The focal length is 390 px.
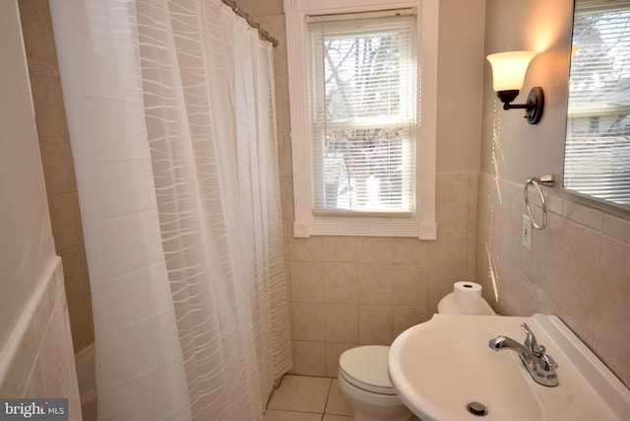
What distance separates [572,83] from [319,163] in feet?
4.62

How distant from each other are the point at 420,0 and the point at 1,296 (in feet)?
7.06

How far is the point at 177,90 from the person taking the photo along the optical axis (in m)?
1.14

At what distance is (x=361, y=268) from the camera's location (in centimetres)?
232

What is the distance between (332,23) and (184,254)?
1567mm

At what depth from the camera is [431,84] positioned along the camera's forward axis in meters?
2.06

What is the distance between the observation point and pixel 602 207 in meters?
0.94

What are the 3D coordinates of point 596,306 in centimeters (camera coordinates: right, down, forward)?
(70, 24, 98)

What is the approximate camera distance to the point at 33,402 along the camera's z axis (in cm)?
47

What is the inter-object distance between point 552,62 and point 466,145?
0.93 metres

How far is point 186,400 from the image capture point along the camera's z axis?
1.11 meters

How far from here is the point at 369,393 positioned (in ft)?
5.82

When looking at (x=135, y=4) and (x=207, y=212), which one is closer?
(x=135, y=4)

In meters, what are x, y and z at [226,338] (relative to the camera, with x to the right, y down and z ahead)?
(-0.33, 0.48, 1.46)

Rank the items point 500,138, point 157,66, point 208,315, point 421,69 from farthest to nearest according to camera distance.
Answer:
point 421,69 > point 500,138 > point 208,315 > point 157,66

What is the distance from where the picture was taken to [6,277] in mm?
461

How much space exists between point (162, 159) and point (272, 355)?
1.51 m

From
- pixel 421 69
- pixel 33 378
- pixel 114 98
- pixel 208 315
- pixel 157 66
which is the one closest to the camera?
pixel 33 378

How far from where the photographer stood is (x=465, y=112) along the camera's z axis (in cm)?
208

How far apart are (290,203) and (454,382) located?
1.41 metres

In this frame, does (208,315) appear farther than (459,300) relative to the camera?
No

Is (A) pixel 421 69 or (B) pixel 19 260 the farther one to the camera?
(A) pixel 421 69

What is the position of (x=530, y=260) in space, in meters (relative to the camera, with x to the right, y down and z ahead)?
(0.76, 0.18, 1.39)
